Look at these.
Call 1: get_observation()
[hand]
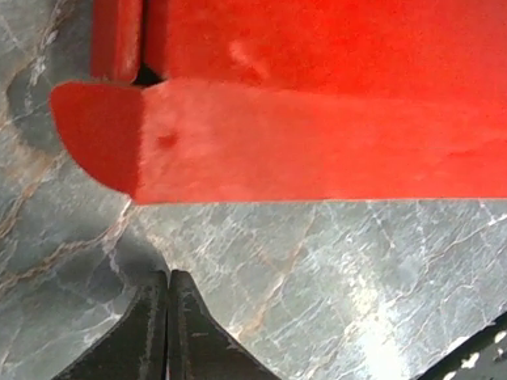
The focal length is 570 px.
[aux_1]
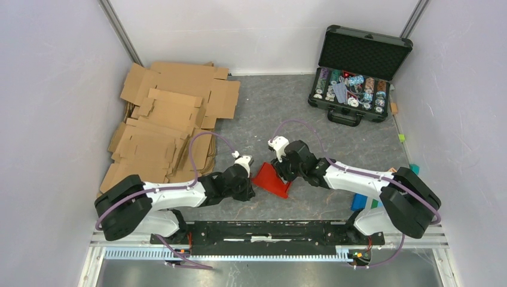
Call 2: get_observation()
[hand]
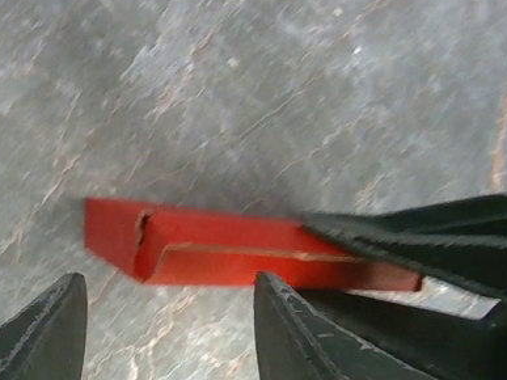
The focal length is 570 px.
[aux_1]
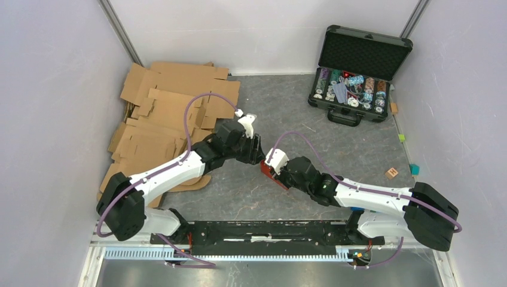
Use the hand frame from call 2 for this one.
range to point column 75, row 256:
252 millimetres
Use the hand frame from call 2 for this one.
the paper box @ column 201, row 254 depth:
190 millimetres
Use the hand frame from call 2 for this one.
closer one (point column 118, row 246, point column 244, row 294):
Point column 118, row 246
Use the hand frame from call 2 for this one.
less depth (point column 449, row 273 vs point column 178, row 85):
Point column 449, row 273
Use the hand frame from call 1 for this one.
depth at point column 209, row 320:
107 millimetres
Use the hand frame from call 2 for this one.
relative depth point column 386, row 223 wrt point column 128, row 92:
-51 millimetres
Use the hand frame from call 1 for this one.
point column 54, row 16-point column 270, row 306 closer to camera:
Point column 54, row 16
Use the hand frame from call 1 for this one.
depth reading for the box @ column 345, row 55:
126 millimetres
